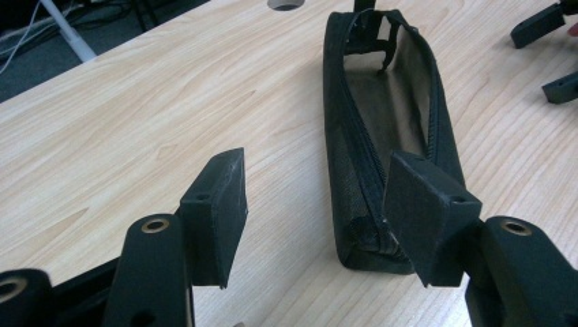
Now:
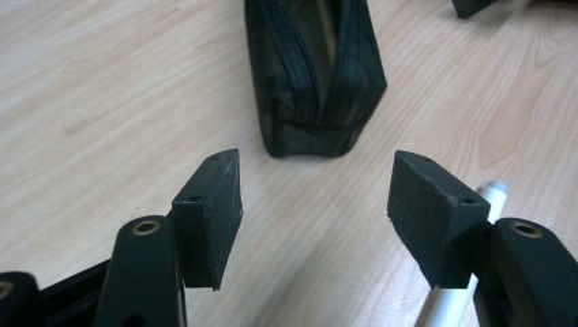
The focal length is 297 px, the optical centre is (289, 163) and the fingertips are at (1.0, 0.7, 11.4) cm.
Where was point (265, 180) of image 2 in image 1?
[336, 293]
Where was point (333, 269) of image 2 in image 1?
out of view
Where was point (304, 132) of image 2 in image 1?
[382, 259]
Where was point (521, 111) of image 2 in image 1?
out of view
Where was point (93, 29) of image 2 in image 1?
[181, 113]
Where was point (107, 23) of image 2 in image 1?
[192, 107]
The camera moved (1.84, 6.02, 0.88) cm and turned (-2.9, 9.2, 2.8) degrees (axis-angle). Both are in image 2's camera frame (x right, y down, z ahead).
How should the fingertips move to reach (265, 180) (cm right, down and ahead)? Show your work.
Same point in image 1: (336, 293)
Lens distortion: small
With the camera's turn undone = (336, 293) rotated by (2.9, -9.2, -2.8) degrees = (293, 273)
Shift in y = 273 - 180 = 93 px
Pixels from centre = 273 - 163 = 110 px
Depth = (focal length · move down - pixels from centre · move ahead) / shift = (297 · 6.02 - 110 · 0.88) / 93 = (1787.94 - 96.8) / 93 = 1691.14 / 93 = 18.2 cm
Right of the camera = (x - centre x) · depth / focal length = (265 - 289) · 18.2 / 297 = -1.5 cm
Down from the camera = (y - centre y) · depth / focal length = (180 - 163) · 18.2 / 297 = 1.0 cm
Offset = (right, down, depth) - fingertips = (-1.5, 1.0, 18.2) - (1.0, 0.7, 11.4) = (-2.5, 0.3, 6.8) cm
If I closed now, would that point be between the fingertips? no
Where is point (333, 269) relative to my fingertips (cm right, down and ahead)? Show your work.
Same point in image 1: out of view, so can't triangulate
Depth ≈ 15.6 cm
Right of the camera = (x - centre x) · depth / focal length = (333 - 289) · 15.6 / 297 = 2.3 cm
Down from the camera = (y - centre y) · depth / focal length = (269 - 163) · 15.6 / 297 = 5.6 cm
Offset = (right, down, depth) - fingertips = (2.3, 5.6, 15.6) - (1.0, 0.7, 11.4) = (1.3, 4.9, 4.2) cm
If I closed now, would that point be between the fingertips? no
